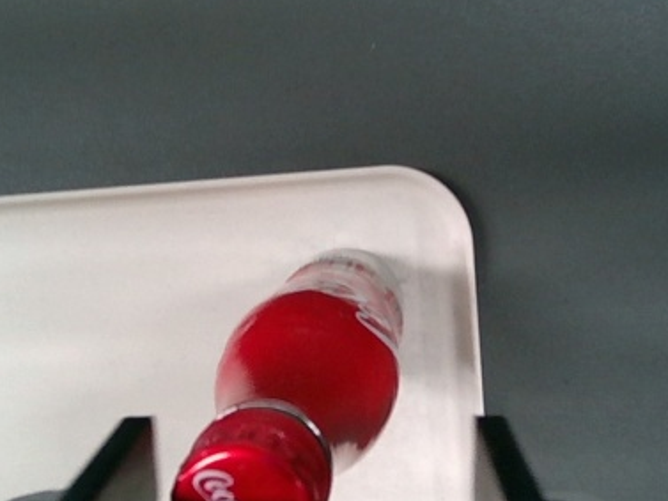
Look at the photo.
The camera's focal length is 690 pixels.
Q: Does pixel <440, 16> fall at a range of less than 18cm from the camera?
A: no
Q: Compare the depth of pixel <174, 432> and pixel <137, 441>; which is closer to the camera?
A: pixel <137, 441>
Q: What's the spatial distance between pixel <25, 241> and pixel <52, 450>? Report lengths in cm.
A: 9.5
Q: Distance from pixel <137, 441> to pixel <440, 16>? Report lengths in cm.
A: 21.7
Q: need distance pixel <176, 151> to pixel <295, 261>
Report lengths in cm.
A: 7.1
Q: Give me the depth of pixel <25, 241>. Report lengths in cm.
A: 30.7
